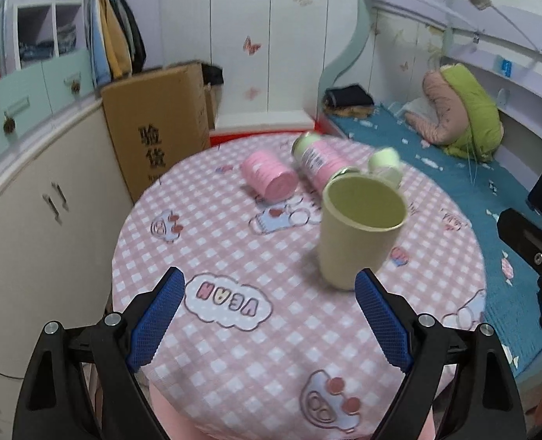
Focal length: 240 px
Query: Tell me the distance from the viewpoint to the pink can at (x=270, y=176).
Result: 12.6 inches
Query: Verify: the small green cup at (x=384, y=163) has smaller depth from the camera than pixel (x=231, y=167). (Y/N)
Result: Y
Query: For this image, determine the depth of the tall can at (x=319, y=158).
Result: 13.3 inches
